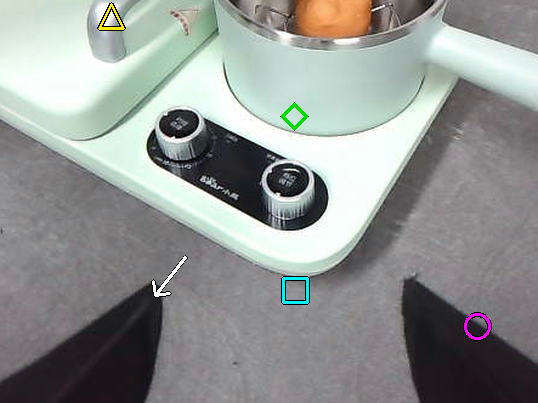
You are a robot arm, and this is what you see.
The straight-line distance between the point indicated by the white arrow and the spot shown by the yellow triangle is 28.5 cm.
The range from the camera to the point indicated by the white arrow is 12.3 cm.
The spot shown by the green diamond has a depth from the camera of 36.7 cm.
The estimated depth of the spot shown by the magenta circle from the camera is 9.8 cm.
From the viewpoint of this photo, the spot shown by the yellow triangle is 35.6 cm away.
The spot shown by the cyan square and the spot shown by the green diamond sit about 11.8 cm from each other.
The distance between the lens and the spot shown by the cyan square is 37.5 cm.
